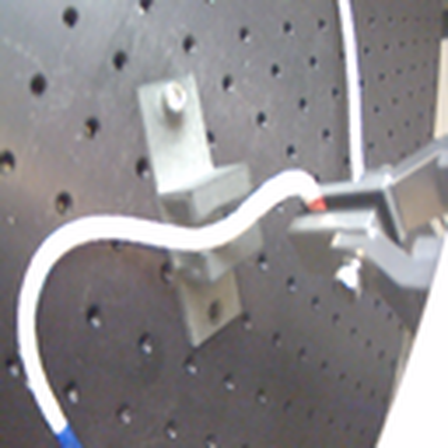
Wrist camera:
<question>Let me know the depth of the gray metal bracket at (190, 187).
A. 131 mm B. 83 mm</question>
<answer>A. 131 mm</answer>
